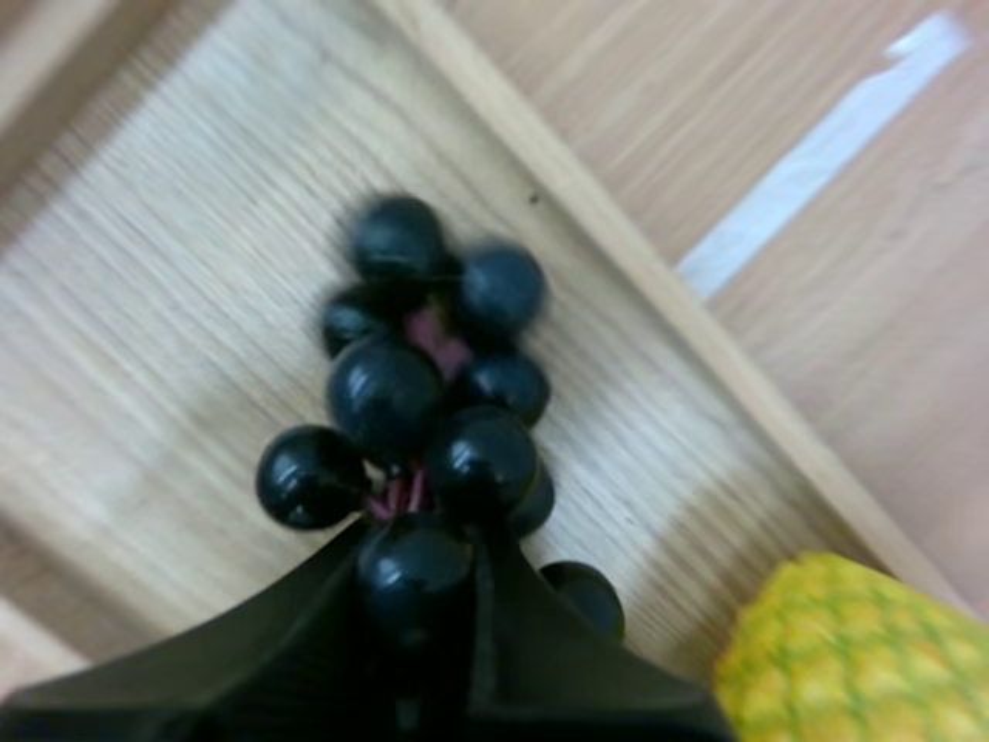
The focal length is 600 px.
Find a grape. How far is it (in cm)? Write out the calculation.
Pixel: (425, 416)
Opposite edges: (347, 435), (423, 355)
Apparent size = √((423 - 347)² + (435 - 355)²) = 110 px
Real size ≈ 1.9 cm
Depth = focal length · real size / apparent size = 600 · 1.9 / 110 = 10.4 cm
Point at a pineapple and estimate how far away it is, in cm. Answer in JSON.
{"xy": [841, 657], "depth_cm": 11.8}
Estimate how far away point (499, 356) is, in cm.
11.7
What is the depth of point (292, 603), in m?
0.080
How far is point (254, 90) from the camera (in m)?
0.126
